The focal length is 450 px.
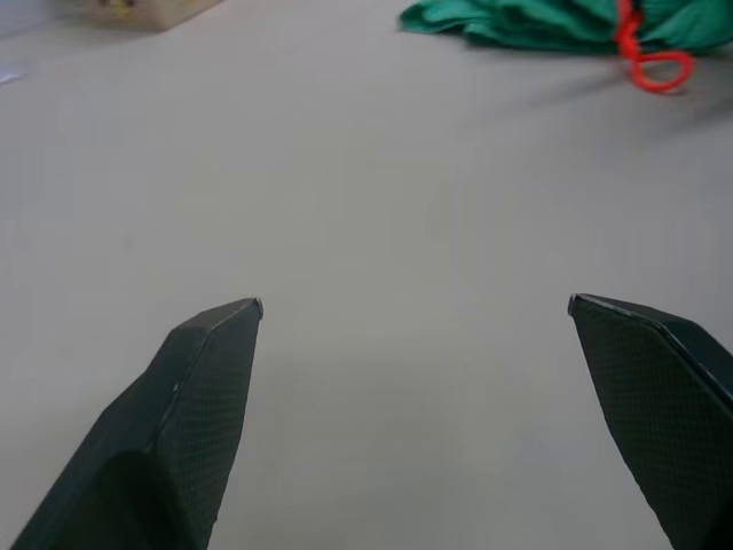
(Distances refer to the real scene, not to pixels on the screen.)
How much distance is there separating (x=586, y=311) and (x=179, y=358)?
3.11 inches

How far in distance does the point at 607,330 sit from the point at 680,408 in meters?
0.02

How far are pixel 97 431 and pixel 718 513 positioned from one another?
83 mm

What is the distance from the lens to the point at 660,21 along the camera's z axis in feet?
1.13

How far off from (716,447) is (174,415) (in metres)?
0.07

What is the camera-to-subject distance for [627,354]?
0.08 m

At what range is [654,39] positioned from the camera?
1.141 ft

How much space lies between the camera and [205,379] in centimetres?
6.8

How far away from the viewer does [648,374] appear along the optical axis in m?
0.07

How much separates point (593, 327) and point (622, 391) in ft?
0.05

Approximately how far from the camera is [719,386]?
0.196 feet

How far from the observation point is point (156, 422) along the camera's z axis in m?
0.06

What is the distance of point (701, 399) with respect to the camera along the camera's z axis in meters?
0.06

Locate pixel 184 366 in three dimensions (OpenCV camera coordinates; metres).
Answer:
(-0.026, 0.013, 0.065)

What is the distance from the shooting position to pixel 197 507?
0.211 feet

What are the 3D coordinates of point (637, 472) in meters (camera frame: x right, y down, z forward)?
(0.047, 0.034, 0.076)

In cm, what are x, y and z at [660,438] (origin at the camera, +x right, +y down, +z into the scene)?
(4.7, 2.6, 7.0)
